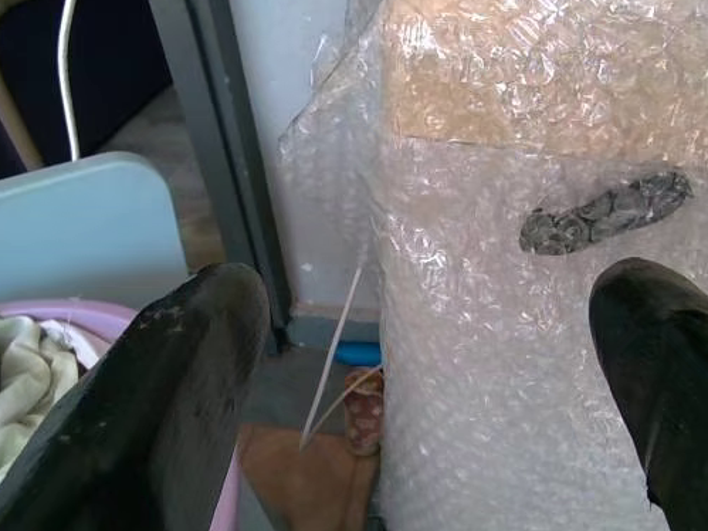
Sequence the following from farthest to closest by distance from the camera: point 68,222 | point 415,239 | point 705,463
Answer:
1. point 68,222
2. point 415,239
3. point 705,463

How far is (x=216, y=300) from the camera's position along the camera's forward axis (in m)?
0.09

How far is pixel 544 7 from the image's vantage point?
6.56 inches

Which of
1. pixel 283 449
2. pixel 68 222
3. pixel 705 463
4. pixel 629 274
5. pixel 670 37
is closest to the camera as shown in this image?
pixel 705 463

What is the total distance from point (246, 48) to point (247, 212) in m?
0.25

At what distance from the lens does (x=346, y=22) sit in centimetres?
22.3

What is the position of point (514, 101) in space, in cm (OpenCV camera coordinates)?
(5.1, -5.2, 18.0)

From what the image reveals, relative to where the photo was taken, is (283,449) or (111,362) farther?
(283,449)

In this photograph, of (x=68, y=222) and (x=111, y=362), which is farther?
(x=68, y=222)

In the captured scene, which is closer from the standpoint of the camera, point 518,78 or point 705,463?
point 705,463

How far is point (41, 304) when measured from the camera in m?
0.43

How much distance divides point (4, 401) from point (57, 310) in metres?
0.07

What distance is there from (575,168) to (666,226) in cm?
3.6

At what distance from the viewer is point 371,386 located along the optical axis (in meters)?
1.01

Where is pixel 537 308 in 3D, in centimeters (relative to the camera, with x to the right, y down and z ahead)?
(6.8, 1.6, 21.0)

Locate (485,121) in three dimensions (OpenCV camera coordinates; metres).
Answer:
(0.044, -0.047, 0.187)

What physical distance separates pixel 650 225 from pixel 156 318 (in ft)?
0.54

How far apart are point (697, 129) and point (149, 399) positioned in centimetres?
17.0

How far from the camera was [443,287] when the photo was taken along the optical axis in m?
0.23

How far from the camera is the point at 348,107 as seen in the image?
0.21 m

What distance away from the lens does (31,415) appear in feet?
1.27

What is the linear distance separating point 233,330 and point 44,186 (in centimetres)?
43.1

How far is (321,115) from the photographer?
8.86 inches
